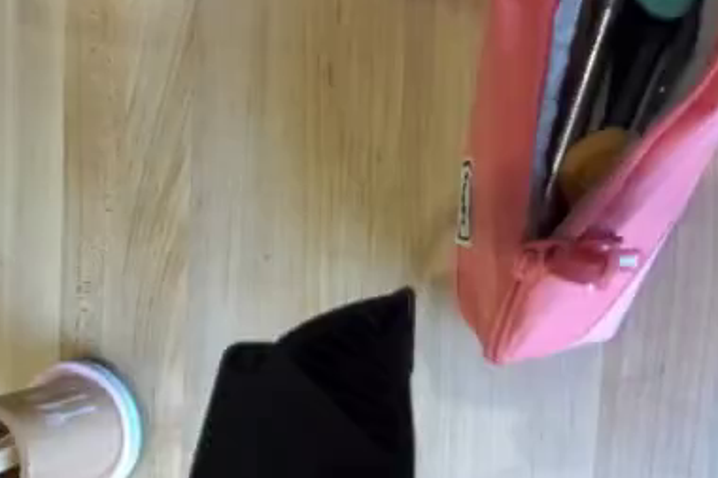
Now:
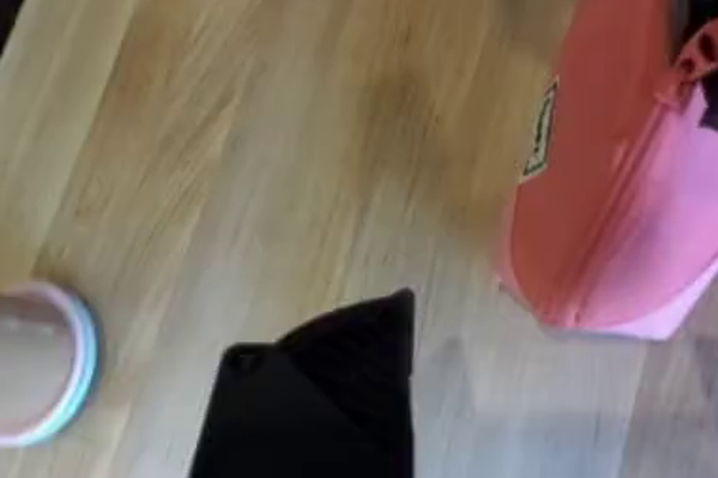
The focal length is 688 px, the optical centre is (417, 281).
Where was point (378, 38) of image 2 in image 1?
[304, 77]
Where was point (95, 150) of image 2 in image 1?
[76, 226]
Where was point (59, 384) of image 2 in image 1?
[116, 442]
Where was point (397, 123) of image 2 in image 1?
[341, 162]
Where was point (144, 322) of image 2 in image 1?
[169, 377]
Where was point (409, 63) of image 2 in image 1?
[338, 98]
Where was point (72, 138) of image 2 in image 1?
[52, 217]
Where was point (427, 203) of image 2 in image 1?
[385, 236]
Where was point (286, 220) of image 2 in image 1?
[264, 269]
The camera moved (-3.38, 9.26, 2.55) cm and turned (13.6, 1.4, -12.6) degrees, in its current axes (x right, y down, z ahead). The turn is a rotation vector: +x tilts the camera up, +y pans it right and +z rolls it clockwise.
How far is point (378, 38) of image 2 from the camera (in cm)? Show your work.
Match in image 1: (304, 77)
Lens distortion: small
Without the rotation = (304, 77) rotated by (-13.6, -1.4, 12.6) degrees = (320, 224)
Shift in y = 224 - 38 = 186 px
Pixels from centre = 224 - 281 = -57 px
Depth = (focal length * move down - pixels from centre * move ahead) / shift = (688 * 9.26 - (-57) * 2.55) / 186 = (6370.88 - (-145.35)) / 186 = 6516.23 / 186 = 35.0 cm
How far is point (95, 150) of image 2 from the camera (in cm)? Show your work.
Match in image 1: (76, 226)
Lens distortion: small
Without the rotation = (76, 226) rotated by (-13.6, -1.4, 12.6) degrees = (59, 313)
Shift in y = 313 - 150 = 163 px
Pixels from centre = 313 - 281 = 32 px
Depth = (focal length * move down - pixels from centre * move ahead) / shift = (688 * 9.26 - 32 * 2.55) / 163 = (6370.88 - 81.6) / 163 = 6289.28 / 163 = 38.6 cm
